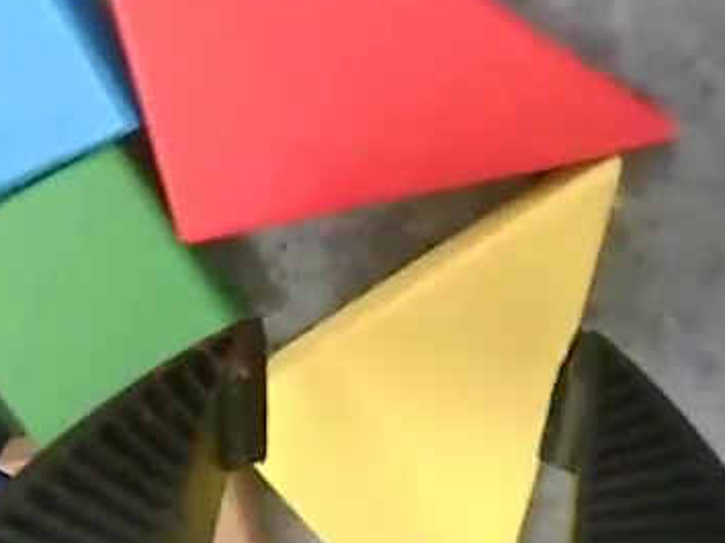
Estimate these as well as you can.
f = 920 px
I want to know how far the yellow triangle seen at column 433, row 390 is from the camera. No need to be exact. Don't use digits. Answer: one hundred thirty-two millimetres
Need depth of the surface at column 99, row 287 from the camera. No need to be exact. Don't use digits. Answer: one hundred twenty-six millimetres
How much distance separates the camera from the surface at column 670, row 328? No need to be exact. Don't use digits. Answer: one hundred forty-one millimetres
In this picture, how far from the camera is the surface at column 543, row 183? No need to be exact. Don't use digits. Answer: one hundred twenty-nine millimetres
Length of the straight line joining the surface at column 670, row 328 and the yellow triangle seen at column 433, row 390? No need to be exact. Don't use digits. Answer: thirty-eight millimetres
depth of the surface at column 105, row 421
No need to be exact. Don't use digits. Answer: one hundred two millimetres
